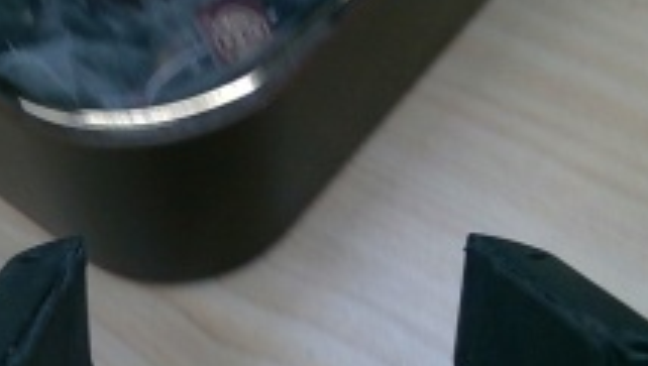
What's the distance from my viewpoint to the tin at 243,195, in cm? 15.8 centimeters
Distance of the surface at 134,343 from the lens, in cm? 16.8 centimeters
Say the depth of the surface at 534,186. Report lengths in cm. 20.7 centimeters
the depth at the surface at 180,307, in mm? 175 millimeters
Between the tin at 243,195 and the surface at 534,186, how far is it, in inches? 3.7 inches
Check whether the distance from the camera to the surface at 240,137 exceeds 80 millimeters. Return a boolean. true
